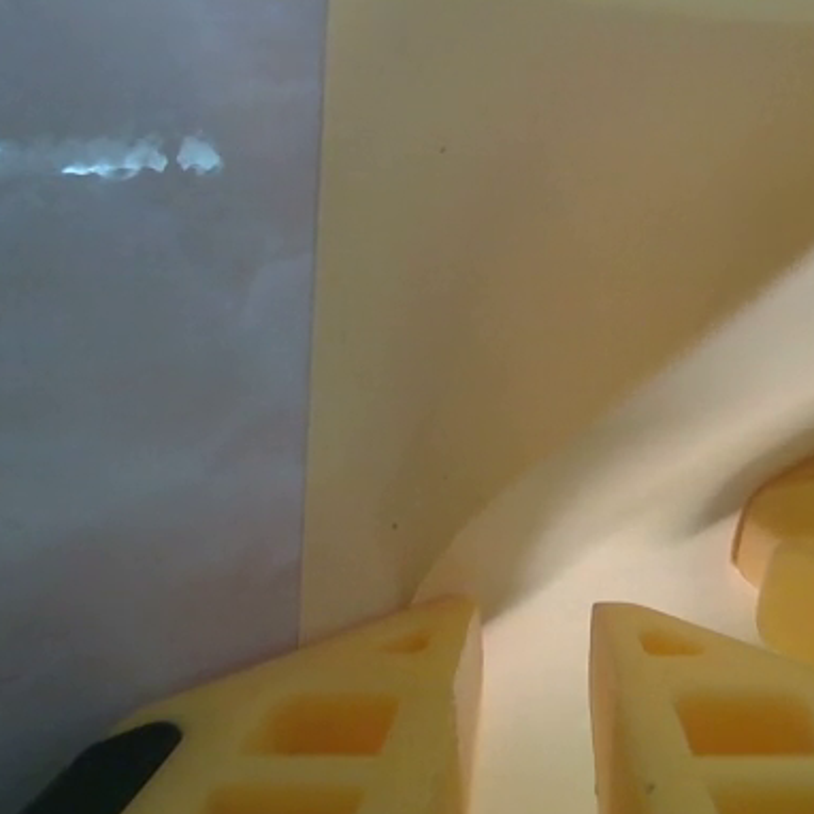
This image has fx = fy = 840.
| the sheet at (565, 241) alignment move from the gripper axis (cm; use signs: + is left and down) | -0.3, -4.1 |
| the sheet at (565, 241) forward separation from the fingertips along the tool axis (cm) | 1.7 |
